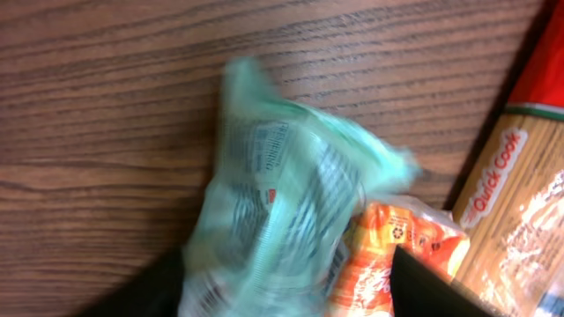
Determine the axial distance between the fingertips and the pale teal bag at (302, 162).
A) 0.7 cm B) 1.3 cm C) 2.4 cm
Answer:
C
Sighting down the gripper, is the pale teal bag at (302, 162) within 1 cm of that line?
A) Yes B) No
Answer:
B
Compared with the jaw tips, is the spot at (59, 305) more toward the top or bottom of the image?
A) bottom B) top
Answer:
A
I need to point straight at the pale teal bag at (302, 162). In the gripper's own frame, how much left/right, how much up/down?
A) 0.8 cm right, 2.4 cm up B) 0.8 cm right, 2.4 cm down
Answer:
A
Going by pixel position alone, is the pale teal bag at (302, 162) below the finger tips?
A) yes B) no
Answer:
B
